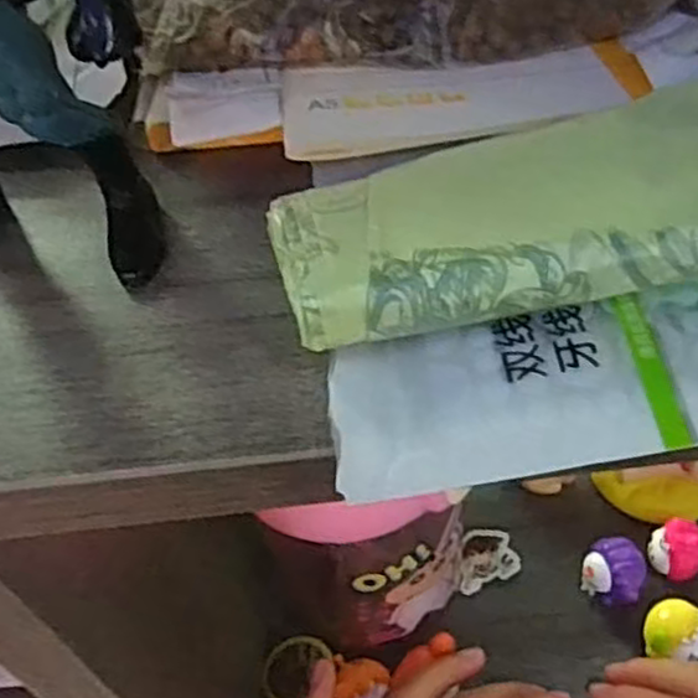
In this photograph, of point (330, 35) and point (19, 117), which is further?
point (330, 35)

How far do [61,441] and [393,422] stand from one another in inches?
2.24

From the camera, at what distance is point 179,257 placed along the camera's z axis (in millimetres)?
178

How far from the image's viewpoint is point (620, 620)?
40.0 centimetres

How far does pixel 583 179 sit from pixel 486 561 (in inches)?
11.92

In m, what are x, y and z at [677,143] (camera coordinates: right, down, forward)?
(0.065, -0.041, 0.161)

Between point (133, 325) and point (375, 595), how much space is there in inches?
8.36

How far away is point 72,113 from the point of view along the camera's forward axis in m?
0.163

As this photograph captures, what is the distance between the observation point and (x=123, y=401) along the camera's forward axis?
0.157 metres

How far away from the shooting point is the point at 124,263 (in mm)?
179

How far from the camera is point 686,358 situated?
0.141m

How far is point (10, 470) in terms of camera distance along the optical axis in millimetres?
149

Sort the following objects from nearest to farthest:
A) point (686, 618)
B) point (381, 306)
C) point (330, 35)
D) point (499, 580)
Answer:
point (381, 306)
point (330, 35)
point (686, 618)
point (499, 580)

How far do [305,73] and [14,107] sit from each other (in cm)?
7.0

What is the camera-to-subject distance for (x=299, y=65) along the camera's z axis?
202mm

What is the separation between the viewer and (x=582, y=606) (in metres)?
0.409

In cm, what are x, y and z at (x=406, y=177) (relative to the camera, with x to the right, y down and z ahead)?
(1.1, -3.3, 16.5)

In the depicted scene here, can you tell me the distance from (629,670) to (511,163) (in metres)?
0.269

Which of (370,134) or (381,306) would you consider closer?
(381,306)

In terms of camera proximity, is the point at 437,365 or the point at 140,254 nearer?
the point at 437,365

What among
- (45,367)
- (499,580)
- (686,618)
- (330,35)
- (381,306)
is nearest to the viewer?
(381,306)

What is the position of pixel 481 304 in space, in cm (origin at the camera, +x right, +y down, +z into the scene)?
(2.3, -0.8, 14.5)
